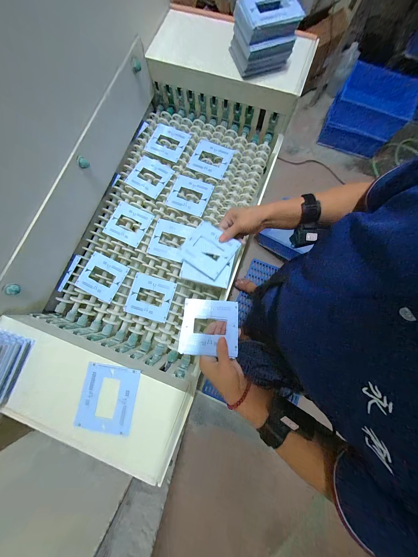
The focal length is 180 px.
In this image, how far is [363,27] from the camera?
1.38m

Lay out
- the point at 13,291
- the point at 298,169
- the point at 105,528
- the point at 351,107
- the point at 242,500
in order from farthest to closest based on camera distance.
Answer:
the point at 298,169, the point at 351,107, the point at 242,500, the point at 105,528, the point at 13,291

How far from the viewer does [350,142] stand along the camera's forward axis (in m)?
1.53

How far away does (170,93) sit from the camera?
55.3 cm

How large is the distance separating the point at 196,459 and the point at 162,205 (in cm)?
146.2

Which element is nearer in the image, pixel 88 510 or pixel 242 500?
pixel 88 510

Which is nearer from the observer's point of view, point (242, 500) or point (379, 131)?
point (242, 500)

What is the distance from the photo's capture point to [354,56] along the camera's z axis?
1.58 metres

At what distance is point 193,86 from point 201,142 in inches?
5.69

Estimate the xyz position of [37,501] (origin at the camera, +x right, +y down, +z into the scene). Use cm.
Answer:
(-39.2, 50.8, 42.1)

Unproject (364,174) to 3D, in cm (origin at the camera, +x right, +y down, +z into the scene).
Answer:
(139.4, -93.6, 166.1)

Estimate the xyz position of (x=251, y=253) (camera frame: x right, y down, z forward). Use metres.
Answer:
(0.338, -0.200, 1.463)

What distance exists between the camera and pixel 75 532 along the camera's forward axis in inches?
15.69

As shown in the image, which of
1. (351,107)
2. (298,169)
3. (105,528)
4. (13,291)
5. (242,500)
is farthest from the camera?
(298,169)

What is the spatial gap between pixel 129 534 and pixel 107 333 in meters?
0.48

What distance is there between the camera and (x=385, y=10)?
1.30 metres

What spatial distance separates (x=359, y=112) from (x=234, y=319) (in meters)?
1.97

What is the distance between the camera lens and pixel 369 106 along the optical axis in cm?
133.5

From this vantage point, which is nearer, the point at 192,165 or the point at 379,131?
the point at 192,165

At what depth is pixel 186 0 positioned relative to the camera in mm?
1304

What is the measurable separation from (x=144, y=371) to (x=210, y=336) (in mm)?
140

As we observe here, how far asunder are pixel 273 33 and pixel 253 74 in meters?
0.07

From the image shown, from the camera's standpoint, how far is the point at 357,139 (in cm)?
150.6
